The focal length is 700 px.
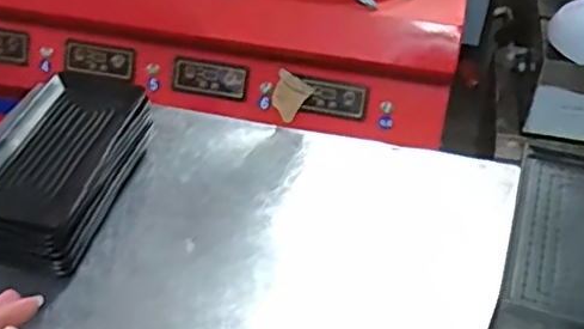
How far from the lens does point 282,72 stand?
1.155 metres

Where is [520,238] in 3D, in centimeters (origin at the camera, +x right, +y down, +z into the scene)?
(16.8, 5.4, 52.1)

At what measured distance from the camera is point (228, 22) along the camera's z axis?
1163mm

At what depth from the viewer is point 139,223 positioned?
647 mm

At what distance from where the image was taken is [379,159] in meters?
0.790

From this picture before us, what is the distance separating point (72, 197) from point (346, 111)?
66.0 cm

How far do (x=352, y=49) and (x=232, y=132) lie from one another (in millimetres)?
404

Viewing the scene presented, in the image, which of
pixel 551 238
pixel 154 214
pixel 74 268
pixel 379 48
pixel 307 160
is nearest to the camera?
pixel 551 238

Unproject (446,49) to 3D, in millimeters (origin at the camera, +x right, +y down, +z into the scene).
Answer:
(231, -172, 1061)

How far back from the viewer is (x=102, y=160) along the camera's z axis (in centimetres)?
61.2

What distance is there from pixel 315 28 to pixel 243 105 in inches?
7.14

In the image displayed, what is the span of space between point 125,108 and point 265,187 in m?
0.156

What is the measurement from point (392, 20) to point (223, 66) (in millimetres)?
297

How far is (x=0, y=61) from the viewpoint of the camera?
126.4cm

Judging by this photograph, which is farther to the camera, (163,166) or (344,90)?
(344,90)

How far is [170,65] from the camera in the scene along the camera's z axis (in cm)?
119.2

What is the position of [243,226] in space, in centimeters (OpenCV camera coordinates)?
(-4.5, 5.7, 64.4)

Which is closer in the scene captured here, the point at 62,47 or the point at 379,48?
the point at 379,48

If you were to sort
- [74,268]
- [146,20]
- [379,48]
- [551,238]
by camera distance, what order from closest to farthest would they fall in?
1. [551,238]
2. [74,268]
3. [379,48]
4. [146,20]

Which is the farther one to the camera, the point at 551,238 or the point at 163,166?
the point at 163,166

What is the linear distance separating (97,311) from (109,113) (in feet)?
0.656

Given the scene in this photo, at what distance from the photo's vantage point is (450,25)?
1.050m

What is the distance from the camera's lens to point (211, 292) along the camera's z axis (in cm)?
57.9
